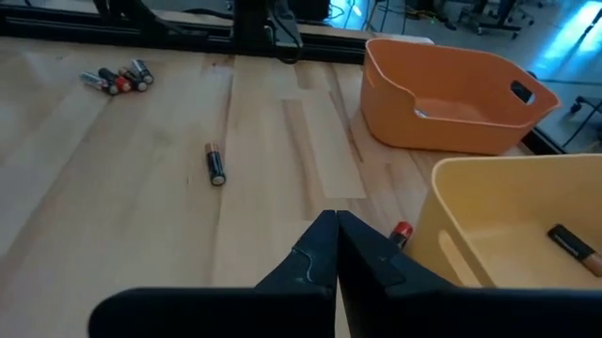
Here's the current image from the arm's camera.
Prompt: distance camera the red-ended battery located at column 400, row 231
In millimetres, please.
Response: Around 251 millimeters.

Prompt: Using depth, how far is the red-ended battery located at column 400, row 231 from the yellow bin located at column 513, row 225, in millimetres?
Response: About 115 millimeters.

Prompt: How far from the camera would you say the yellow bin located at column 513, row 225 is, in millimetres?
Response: 277 millimeters or so.

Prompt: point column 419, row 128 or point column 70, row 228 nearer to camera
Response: Point column 70, row 228 sits closer.

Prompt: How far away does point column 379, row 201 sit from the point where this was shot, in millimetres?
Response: About 288 millimeters from the camera.

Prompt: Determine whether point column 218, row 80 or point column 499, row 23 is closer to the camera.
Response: Closer: point column 218, row 80

